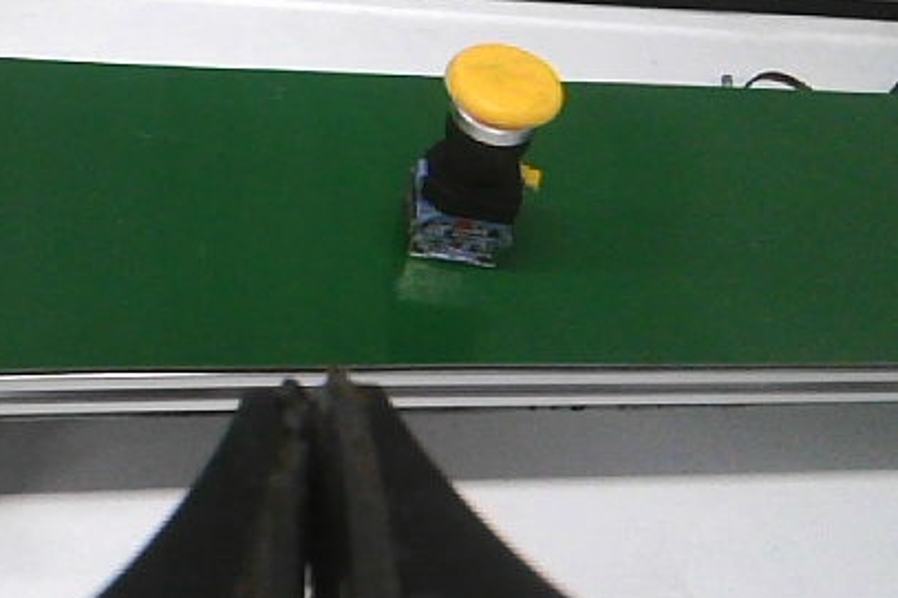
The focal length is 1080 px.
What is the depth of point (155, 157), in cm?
40.0
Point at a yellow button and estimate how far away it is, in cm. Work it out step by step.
Position in the image: (504, 87)
Opposite edges: (449, 87), (561, 87)
Span in the image = 561 - 449 = 112 px
Physical span ≈ 3.6 cm
Depth = focal length × physical span / span in the image = 1080 × 3.6 / 112 = 34.7 cm
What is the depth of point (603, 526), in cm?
40.0
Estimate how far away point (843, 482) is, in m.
0.43
